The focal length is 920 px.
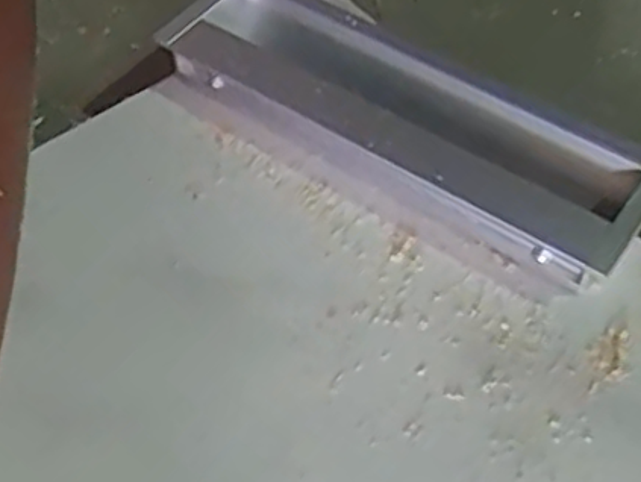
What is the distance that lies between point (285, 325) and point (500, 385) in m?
0.048

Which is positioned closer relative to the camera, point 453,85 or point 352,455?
point 352,455

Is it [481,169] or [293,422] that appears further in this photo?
[481,169]

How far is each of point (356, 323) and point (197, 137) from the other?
68 millimetres

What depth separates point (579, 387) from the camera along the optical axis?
19.6 cm

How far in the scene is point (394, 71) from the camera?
23.6cm

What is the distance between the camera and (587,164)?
216 mm

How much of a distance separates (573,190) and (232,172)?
82mm

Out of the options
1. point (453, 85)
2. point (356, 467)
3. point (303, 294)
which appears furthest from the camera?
point (453, 85)

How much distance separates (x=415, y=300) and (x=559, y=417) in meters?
0.040

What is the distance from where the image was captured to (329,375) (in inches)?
7.79

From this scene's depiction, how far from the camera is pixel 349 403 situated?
194mm

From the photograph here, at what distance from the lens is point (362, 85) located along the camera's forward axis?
0.233m

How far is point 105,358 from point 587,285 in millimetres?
107

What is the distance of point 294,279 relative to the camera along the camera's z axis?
8.29 inches

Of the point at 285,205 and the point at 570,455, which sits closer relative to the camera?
the point at 570,455

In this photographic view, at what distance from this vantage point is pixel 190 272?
0.211 metres

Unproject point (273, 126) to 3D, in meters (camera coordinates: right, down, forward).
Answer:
(-0.012, -0.029, 0.233)

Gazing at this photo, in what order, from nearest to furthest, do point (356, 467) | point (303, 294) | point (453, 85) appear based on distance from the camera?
point (356, 467)
point (303, 294)
point (453, 85)

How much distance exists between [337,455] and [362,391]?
1.5 centimetres

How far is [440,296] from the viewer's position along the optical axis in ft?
0.681

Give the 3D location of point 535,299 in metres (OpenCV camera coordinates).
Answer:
(0.049, 0.013, 0.209)

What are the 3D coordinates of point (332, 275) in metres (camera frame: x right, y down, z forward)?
(0.003, 0.008, 0.211)
